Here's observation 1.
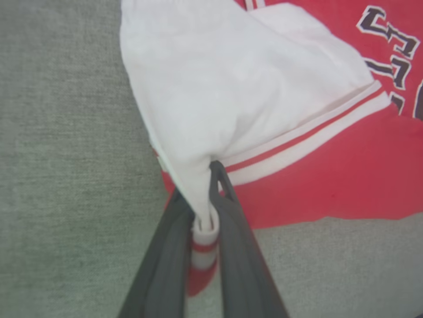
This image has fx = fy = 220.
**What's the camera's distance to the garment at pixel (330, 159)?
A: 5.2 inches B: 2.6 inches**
A

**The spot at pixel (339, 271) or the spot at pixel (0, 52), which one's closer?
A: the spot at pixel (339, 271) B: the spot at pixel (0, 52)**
B

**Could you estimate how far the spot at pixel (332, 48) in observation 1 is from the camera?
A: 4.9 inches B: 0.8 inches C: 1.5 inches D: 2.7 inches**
A

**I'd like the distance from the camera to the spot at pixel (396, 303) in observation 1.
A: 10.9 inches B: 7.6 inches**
B

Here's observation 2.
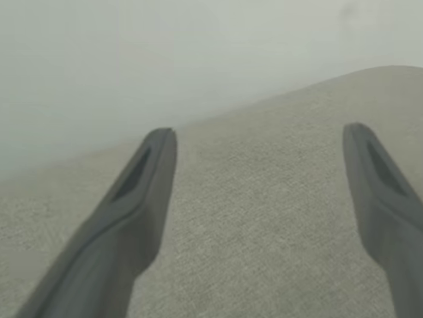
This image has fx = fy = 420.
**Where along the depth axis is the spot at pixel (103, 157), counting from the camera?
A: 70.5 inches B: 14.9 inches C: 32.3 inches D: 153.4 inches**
B

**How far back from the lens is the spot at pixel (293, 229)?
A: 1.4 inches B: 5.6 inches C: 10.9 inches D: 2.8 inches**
C

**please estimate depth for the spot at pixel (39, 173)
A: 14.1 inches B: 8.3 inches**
A

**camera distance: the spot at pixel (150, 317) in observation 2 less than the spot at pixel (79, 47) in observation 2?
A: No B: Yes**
B

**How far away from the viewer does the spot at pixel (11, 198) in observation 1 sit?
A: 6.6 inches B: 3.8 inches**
B

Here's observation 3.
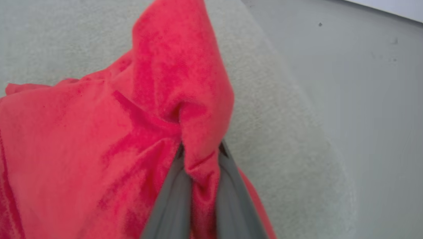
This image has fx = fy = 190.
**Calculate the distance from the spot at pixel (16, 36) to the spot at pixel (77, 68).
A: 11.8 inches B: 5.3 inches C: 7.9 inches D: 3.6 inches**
D

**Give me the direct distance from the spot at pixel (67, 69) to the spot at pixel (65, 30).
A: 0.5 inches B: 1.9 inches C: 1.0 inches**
B

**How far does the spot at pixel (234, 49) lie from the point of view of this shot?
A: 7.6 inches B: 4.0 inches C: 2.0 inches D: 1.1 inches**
A

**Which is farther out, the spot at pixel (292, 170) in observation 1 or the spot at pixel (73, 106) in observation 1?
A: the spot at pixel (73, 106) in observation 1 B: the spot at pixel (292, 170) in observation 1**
B

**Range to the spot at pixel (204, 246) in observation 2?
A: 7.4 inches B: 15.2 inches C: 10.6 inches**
C

